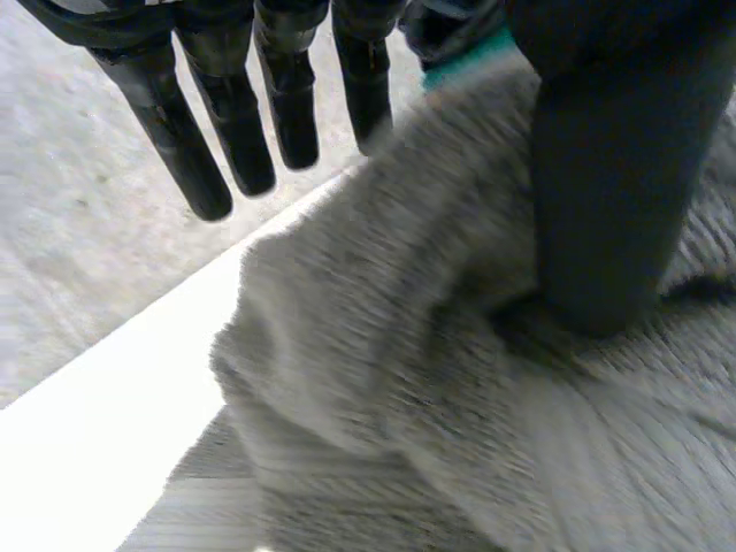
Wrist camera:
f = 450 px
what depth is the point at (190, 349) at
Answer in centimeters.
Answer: 40.2
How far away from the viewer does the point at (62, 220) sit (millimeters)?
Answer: 533
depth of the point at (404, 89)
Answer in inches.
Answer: 38.3
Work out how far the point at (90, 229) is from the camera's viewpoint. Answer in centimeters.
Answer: 55.4
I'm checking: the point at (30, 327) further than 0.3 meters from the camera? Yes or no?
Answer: yes
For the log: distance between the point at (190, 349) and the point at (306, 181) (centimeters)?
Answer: 45.4
